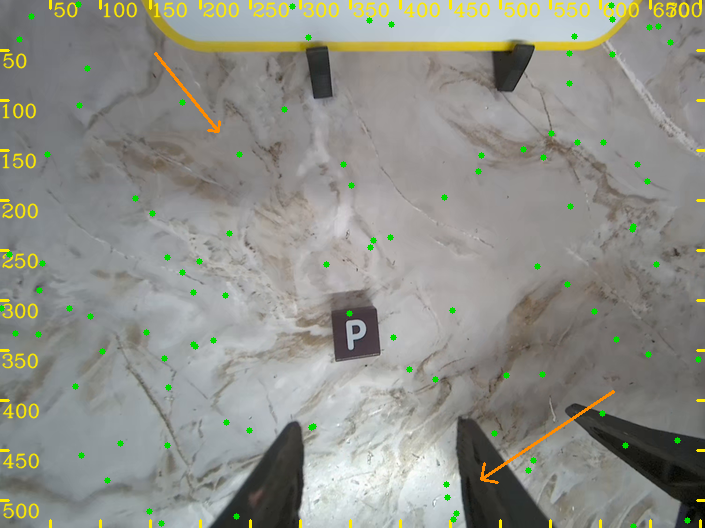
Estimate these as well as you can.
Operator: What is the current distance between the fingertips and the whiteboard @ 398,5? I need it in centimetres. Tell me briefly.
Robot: roughly 21.0cm
